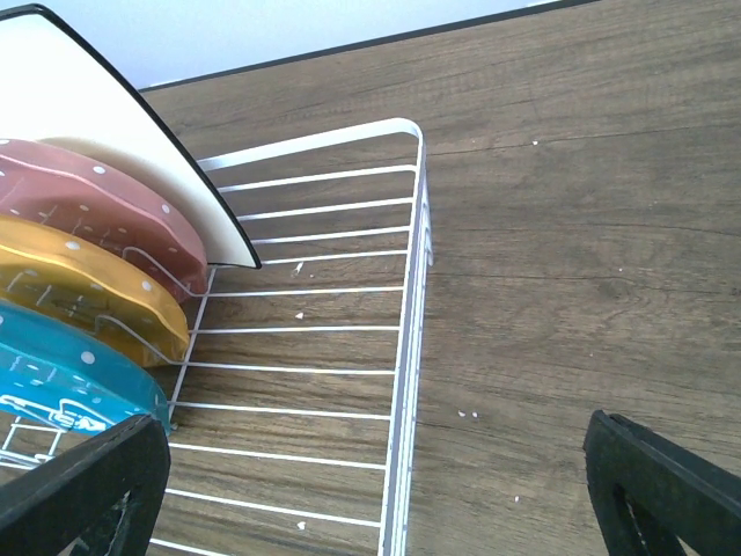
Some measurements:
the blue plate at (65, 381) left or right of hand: left
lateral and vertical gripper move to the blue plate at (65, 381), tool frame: left by 18 cm; down by 10 cm
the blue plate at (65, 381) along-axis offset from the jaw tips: 14 cm
